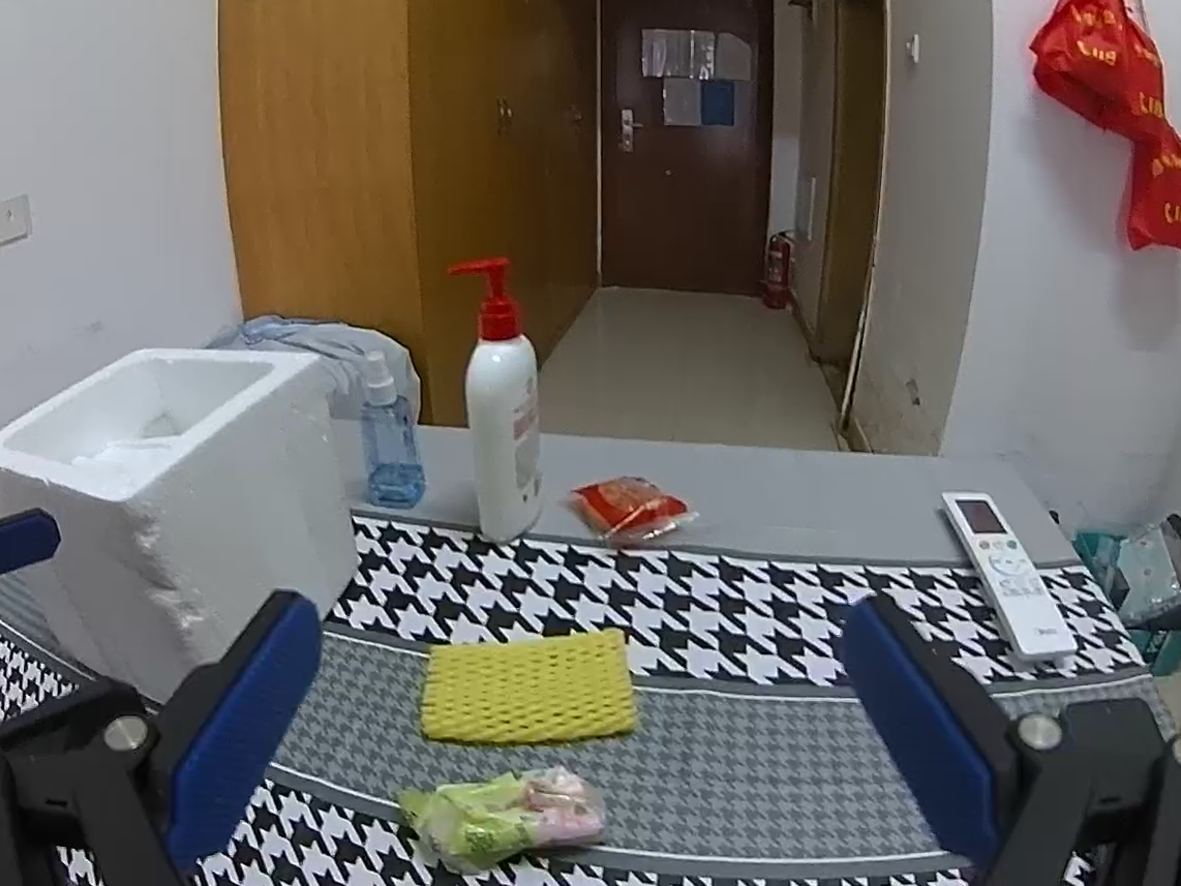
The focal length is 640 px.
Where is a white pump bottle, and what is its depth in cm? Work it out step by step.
Pixel: (502, 425)
Endpoints: (465, 404), (538, 396)
Size in pixels = √((538 - 465)² + (404 - 396)²) = 73 px
Actual size ≈ 5.2 cm
Distance from the camera = focal length · actual size / size in pixels = 640 · 5.2 / 73 = 45.6 cm
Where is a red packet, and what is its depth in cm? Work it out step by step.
Pixel: (631, 508)
Endpoints: (584, 521), (678, 498)
Size in pixels = √((678 - 584)² + (521 - 498)²) = 97 px
Actual size ≈ 7.2 cm
Distance from the camera = focal length · actual size / size in pixels = 640 · 7.2 / 97 = 47.5 cm
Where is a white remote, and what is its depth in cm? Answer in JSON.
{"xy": [1003, 570], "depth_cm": 36.7}
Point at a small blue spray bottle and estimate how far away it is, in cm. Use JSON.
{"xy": [388, 435], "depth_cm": 47.9}
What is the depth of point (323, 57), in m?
1.28
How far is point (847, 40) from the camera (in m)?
2.16
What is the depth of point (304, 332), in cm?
153.5
